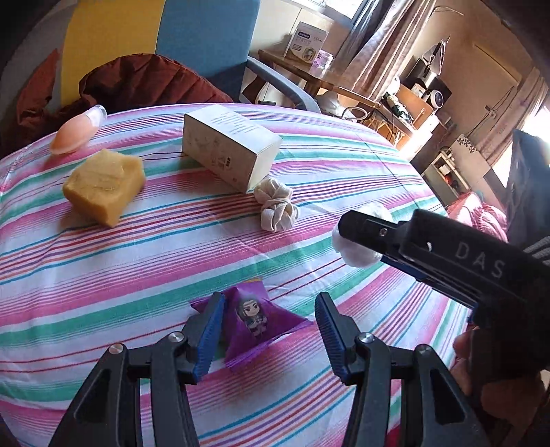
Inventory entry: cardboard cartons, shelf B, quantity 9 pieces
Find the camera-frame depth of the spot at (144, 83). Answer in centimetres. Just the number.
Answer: 29.3
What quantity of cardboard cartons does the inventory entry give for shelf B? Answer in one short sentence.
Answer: The entry gives a quantity of 9 pieces.
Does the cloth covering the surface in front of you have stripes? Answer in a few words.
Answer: Yes, it does.
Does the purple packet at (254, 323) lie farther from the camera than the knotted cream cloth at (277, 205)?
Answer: No.
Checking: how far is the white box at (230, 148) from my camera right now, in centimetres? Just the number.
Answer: 17.9
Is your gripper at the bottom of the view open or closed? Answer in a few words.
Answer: It is open.
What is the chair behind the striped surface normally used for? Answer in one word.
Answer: Sitting
